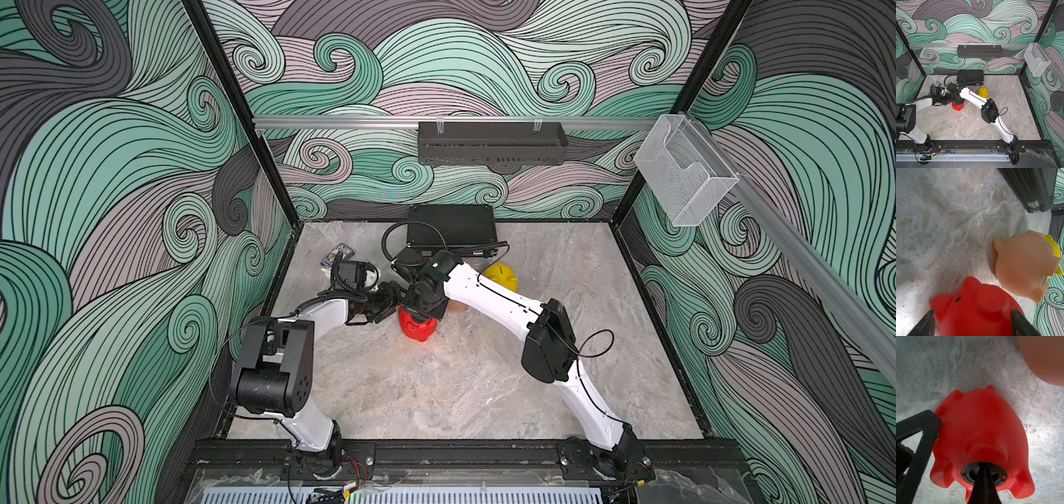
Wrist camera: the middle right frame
Aligning the TCP with the peach pig @ (1024, 265) requires a shift to the right.
